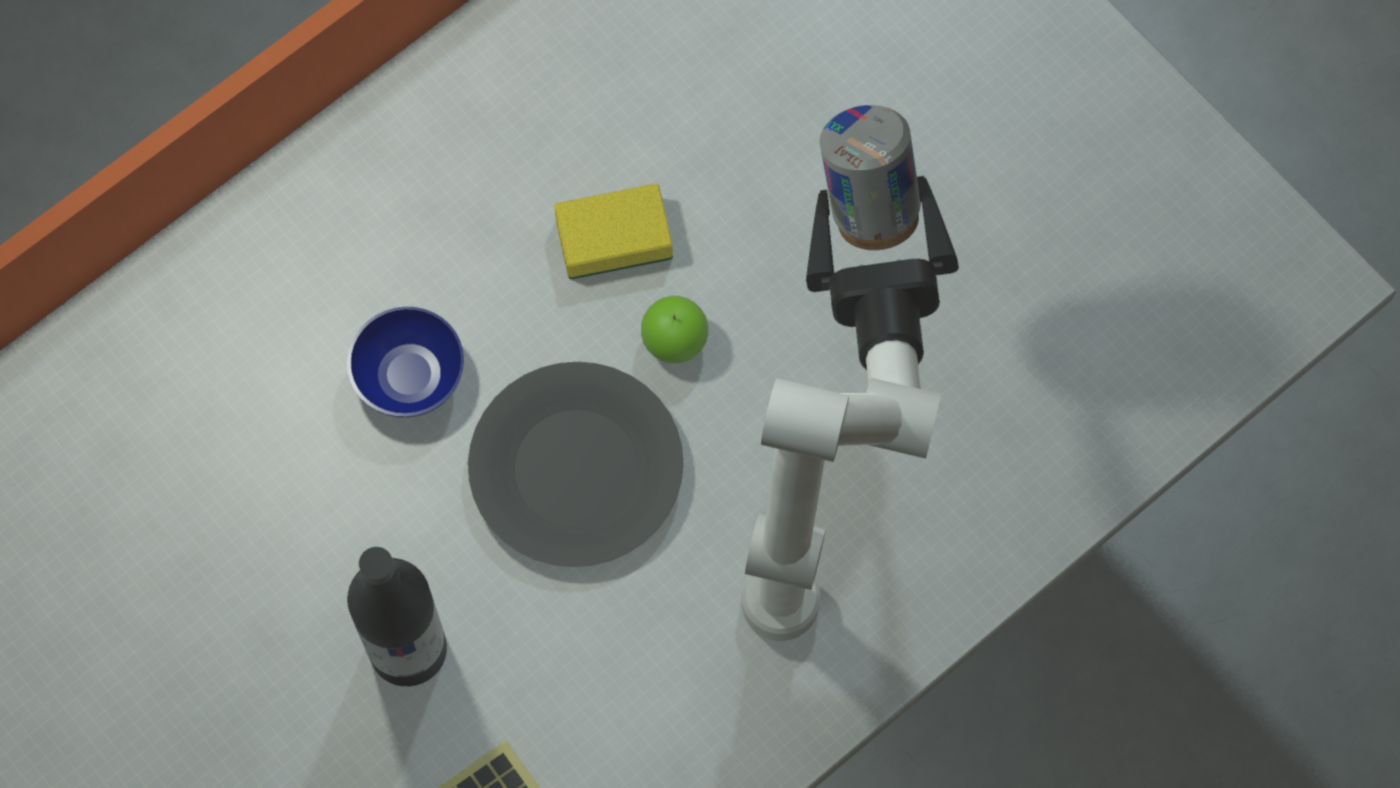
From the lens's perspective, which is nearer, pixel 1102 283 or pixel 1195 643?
pixel 1102 283

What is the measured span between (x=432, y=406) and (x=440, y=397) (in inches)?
1.24

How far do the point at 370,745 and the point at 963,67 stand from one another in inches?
36.37

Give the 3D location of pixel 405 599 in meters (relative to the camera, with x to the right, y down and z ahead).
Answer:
(-0.263, 0.184, 2.662)

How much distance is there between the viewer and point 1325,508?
360.0 cm

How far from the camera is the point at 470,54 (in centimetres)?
308.3

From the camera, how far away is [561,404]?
295.0 cm

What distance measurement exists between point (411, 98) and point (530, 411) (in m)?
0.367

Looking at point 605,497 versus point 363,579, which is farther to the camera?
point 605,497

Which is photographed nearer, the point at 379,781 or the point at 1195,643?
the point at 379,781

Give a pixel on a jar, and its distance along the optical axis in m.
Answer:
(871,176), 2.692 m

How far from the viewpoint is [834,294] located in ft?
8.667

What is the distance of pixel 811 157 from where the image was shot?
3.045 metres

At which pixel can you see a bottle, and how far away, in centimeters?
(396, 619), 267.0 centimeters

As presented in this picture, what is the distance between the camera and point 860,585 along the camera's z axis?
289.6 centimetres

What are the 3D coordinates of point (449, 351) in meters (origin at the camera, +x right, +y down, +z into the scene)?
(-0.249, -0.042, 2.958)

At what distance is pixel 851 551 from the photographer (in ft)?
9.539

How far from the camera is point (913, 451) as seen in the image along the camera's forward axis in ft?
8.356

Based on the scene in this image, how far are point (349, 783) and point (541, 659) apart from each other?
0.714 feet
